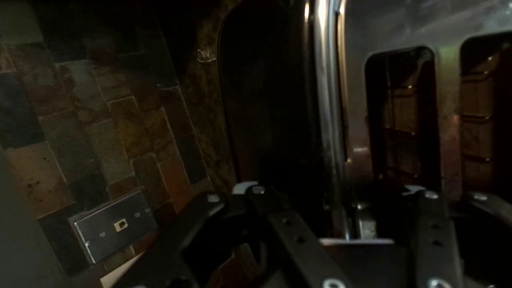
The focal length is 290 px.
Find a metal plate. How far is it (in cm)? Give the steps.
Pixel: (105, 237)
Edge pixels: (106, 206), (126, 245)
Apparent span = sqrt((126 - 106)^2 + (245 - 206)^2) = 44 px
True span: about 7.7 cm
Distance = focal length * true span / apparent span = 290 * 7.7 / 44 = 50.8 cm
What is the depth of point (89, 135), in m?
0.466
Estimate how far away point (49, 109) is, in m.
0.430
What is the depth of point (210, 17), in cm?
46.1
